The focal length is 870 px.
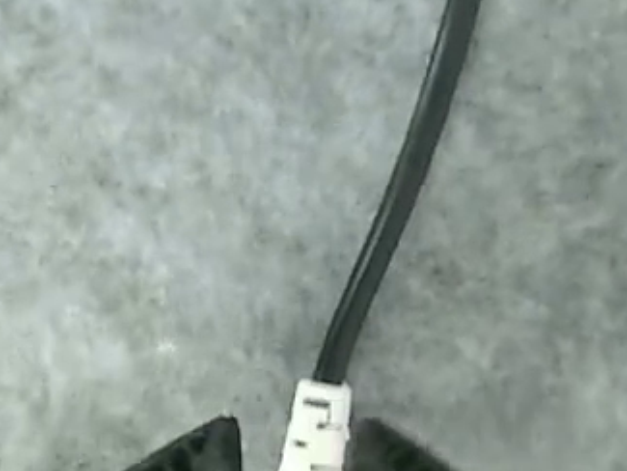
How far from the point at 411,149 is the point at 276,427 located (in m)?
0.054

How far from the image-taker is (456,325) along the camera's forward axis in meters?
0.155

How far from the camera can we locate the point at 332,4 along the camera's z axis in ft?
0.496

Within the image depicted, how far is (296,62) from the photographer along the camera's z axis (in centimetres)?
15.1

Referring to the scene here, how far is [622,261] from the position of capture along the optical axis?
15.8 centimetres

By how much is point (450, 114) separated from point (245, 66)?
0.036 metres

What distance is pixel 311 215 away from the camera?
152 mm

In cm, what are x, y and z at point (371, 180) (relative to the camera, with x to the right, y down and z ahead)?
(1.0, -0.9, 15.3)

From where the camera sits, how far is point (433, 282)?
15.5 cm

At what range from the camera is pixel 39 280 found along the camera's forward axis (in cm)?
14.7

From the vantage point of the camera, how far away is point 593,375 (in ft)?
0.519

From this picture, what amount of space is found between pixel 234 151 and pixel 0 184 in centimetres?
3.9

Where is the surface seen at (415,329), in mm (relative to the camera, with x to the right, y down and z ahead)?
(18, 17, 155)

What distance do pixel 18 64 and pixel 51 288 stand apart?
0.037 m

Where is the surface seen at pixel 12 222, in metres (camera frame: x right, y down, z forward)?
(-0.051, -0.002, 0.147)

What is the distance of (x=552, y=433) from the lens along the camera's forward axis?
15.8 cm

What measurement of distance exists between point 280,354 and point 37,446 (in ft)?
0.148

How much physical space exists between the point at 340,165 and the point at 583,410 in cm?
6.2
